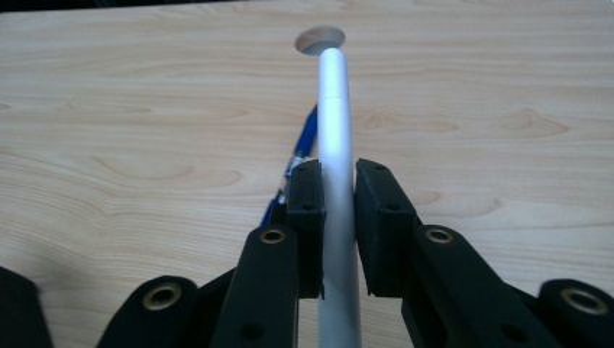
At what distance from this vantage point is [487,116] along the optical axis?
0.726 feet

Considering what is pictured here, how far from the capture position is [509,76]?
0.240m

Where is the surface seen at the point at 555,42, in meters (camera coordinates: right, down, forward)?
(0.201, -0.106, 0.252)

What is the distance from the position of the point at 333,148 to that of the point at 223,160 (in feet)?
0.478

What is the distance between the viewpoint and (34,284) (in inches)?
8.00

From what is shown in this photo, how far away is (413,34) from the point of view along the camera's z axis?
0.291m

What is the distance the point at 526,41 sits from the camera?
259 millimetres

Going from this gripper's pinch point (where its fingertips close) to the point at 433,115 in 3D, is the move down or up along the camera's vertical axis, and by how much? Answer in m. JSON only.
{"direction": "up", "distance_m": 0.049}

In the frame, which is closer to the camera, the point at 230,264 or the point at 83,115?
the point at 230,264

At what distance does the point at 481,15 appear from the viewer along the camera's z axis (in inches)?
11.39

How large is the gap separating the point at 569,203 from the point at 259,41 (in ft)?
0.959

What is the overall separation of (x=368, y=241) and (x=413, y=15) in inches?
11.71

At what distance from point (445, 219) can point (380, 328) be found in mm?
72

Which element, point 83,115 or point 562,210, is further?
point 83,115

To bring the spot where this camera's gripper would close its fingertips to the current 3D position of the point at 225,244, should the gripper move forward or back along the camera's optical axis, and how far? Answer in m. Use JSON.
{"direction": "forward", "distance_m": 0.086}

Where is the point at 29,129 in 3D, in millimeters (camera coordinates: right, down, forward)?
(-270, -43, 305)

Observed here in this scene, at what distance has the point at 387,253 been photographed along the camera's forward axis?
0.254 ft

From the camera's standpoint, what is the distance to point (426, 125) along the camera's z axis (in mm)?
226

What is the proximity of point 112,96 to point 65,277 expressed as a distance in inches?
7.35

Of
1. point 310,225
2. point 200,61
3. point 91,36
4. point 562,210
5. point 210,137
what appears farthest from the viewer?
point 91,36

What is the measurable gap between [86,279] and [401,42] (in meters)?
0.307

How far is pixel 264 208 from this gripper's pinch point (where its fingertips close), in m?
0.104

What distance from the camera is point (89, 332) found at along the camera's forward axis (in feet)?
0.590

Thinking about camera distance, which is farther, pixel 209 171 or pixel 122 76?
pixel 122 76

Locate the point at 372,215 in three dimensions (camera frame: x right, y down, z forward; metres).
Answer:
(0.017, 0.011, 0.080)

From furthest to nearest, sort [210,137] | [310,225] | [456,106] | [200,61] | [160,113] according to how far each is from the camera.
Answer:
[200,61]
[160,113]
[210,137]
[456,106]
[310,225]

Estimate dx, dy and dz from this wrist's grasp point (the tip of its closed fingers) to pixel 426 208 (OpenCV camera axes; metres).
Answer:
(0.063, 0.014, 0.077)
